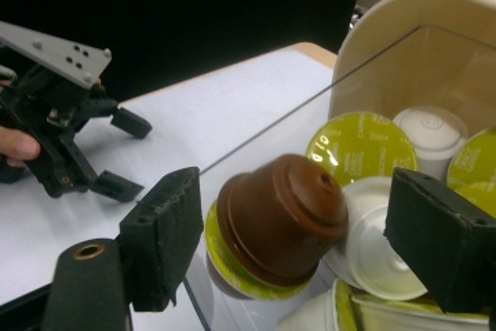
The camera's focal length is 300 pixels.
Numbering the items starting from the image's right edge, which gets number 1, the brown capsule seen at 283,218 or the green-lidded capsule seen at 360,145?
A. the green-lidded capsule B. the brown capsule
A. the green-lidded capsule
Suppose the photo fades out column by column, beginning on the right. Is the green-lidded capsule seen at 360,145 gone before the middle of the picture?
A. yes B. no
A. yes
